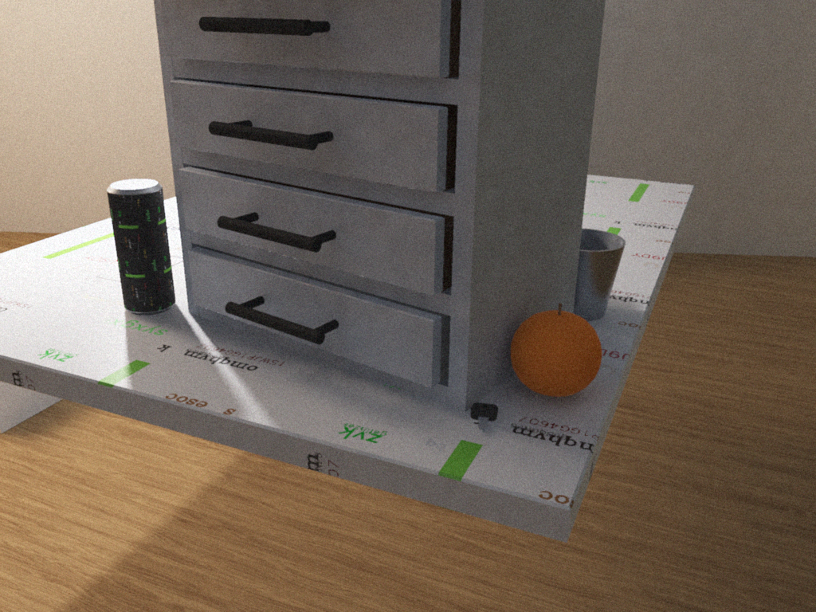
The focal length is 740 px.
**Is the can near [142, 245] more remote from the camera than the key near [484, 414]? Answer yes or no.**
Yes

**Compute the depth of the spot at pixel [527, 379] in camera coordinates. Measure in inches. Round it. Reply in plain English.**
About 24 in from the camera.

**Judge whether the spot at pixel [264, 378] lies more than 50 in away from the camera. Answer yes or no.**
No

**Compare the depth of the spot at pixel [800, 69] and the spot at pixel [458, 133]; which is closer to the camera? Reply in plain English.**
Should be the spot at pixel [458, 133].

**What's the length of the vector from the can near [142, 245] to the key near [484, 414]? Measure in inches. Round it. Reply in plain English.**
They're about 15 in apart.

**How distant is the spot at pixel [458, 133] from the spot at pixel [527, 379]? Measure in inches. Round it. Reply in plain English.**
I get 8 in.

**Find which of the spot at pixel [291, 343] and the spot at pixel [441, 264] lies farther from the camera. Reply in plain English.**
Looks like the spot at pixel [291, 343].

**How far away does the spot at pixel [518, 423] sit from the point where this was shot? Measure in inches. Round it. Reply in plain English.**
Roughly 23 in.

